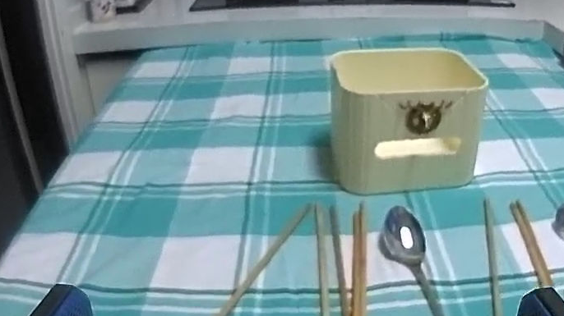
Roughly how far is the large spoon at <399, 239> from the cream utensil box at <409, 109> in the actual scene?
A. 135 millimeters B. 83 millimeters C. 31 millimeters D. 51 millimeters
A
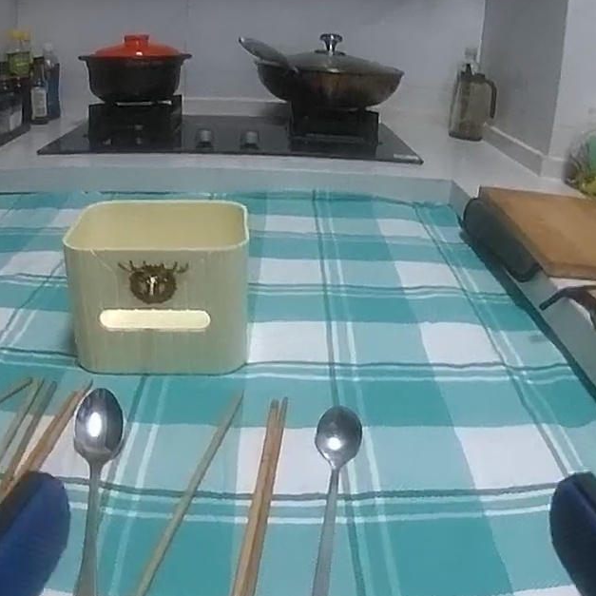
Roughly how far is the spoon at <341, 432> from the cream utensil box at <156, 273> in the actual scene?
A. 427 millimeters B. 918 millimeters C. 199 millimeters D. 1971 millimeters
C
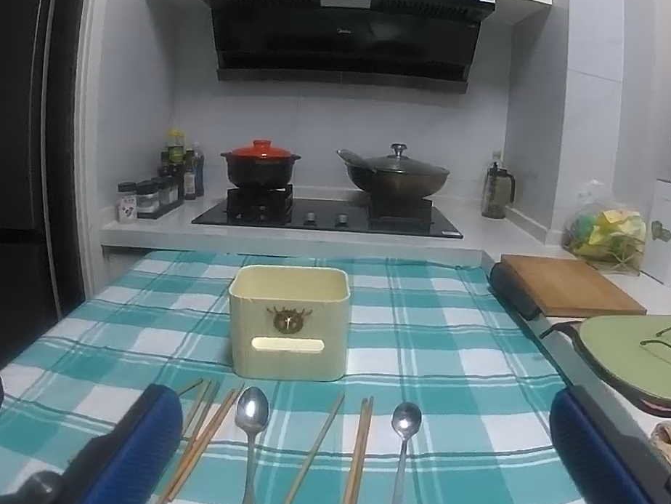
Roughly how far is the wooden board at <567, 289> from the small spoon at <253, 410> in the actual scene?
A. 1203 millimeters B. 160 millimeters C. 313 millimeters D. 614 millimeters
D
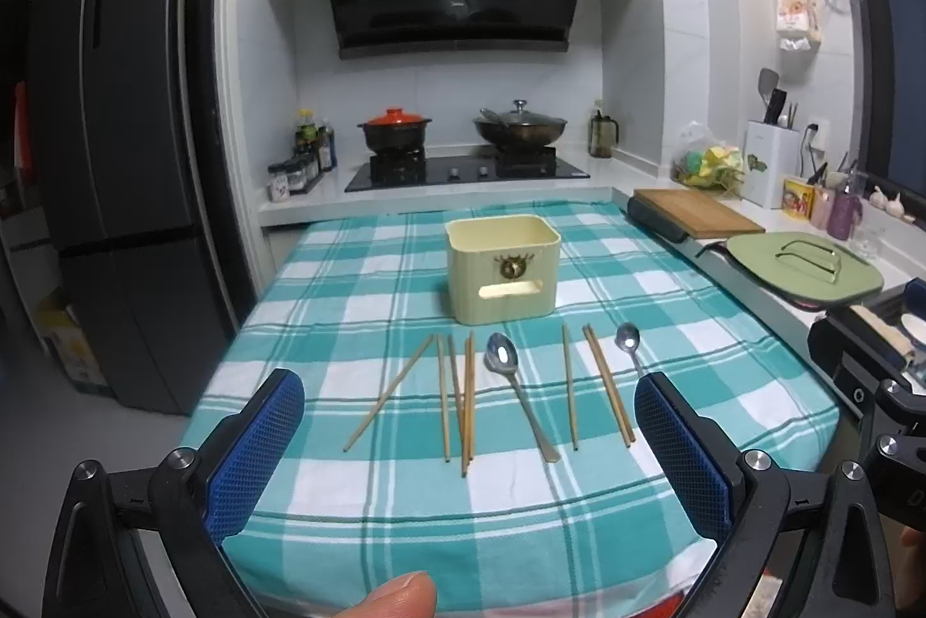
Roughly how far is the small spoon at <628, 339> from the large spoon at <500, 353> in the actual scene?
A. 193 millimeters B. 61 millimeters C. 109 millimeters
A
